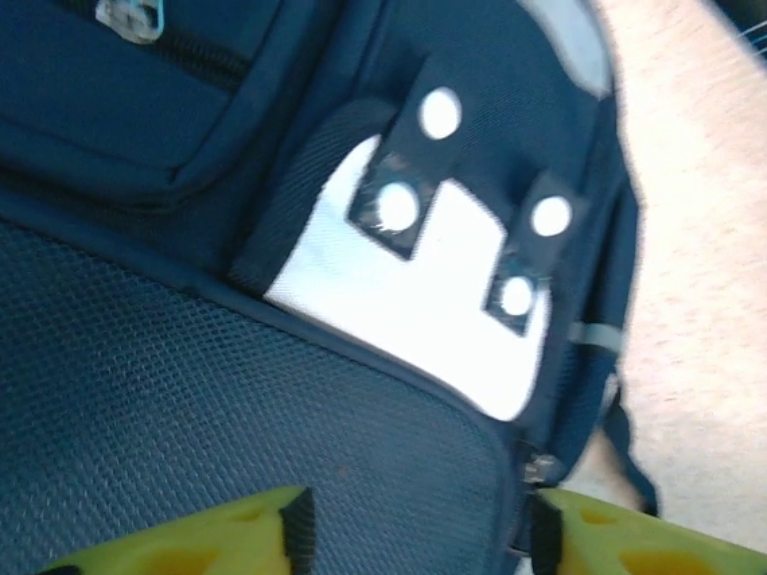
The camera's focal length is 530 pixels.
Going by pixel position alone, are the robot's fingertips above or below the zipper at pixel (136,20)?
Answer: below
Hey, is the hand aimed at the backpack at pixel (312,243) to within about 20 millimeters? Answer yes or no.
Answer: no
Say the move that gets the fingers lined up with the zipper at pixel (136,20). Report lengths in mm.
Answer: 65 millimeters to the left / 81 millimeters up
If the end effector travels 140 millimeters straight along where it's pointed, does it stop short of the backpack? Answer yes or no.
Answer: no
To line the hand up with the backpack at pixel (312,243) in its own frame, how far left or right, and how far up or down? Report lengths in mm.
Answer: 27 millimeters to the left / 32 millimeters up
